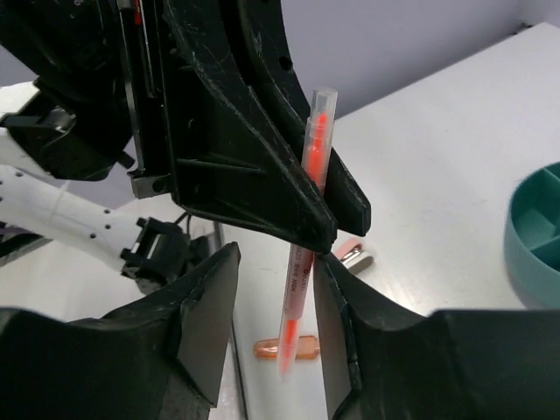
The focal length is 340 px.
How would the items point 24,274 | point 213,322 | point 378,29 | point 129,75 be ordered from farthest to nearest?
point 24,274 → point 378,29 → point 129,75 → point 213,322

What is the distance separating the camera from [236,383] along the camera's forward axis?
1.400 ft

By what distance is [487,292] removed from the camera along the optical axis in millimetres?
389

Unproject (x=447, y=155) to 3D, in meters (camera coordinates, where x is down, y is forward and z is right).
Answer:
(-0.081, 0.531, 0.248)

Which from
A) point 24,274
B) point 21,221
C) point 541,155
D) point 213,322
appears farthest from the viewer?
point 24,274

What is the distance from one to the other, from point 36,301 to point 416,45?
2.994 feet

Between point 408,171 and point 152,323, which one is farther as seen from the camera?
point 408,171

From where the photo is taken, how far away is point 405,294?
1.387ft

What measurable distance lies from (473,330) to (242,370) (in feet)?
1.503

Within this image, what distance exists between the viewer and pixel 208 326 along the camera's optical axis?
0.329ft

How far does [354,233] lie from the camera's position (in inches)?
4.97

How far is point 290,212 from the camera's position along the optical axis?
127 mm

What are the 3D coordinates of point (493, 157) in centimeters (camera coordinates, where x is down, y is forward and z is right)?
(-7.2, 49.7, 30.1)

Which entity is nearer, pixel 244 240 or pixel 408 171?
pixel 408 171

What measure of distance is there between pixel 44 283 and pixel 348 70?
0.757 metres

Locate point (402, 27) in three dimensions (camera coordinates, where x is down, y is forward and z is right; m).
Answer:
(-0.340, 0.644, 0.218)

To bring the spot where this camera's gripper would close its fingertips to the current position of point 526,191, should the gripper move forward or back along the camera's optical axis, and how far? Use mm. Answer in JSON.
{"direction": "forward", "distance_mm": 213}

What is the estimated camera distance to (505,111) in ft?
1.782

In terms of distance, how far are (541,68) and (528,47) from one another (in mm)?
69

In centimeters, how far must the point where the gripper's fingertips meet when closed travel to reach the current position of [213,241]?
46.4

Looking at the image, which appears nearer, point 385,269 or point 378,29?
point 385,269

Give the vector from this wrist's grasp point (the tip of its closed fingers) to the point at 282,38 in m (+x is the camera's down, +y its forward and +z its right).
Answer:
(-0.096, 0.005, 0.003)

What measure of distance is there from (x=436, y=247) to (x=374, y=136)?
9.85 inches

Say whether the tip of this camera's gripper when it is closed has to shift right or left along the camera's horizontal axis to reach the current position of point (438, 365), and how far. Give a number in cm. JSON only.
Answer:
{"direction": "right", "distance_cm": 2.1}

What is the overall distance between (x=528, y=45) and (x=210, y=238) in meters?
0.671

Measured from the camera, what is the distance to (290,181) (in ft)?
0.400

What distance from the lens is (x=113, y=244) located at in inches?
16.20
